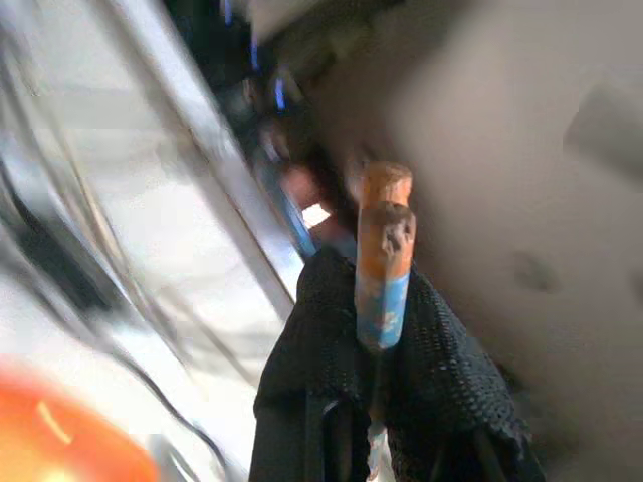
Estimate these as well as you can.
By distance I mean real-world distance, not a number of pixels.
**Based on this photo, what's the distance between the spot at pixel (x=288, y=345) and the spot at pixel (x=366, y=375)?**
approximately 14 millimeters

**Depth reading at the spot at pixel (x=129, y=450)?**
approximately 267 millimeters

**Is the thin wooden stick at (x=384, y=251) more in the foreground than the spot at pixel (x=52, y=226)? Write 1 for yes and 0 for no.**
1

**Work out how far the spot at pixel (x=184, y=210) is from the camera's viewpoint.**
approximately 498 millimeters

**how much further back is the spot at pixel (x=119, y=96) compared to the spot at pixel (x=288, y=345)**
approximately 400 millimeters

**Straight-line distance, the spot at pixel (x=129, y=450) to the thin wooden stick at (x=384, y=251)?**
approximately 282 millimeters

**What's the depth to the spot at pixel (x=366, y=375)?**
approximately 67 millimeters

